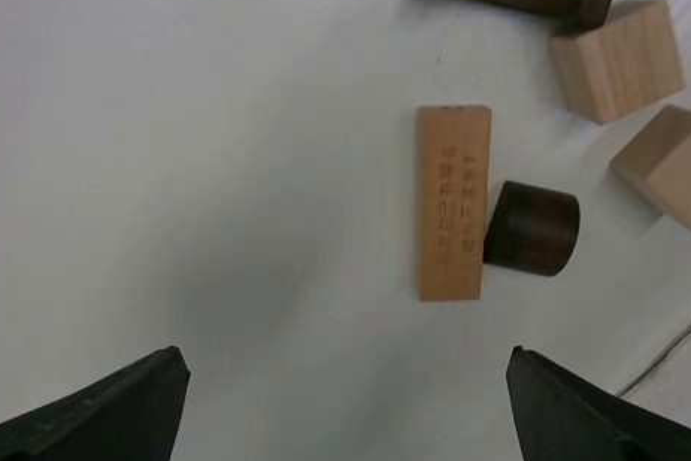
If the image were flipped top to bottom before planning, on which side, right or left, would the brown block at pixel column 684, row 161 appear? Format: JSON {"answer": "right"}
To push the brown block at pixel column 684, row 161 closer to the light tan block at pixel column 455, row 132, which way in the camera image should the gripper shove it, left or right? Format: JSON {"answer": "left"}
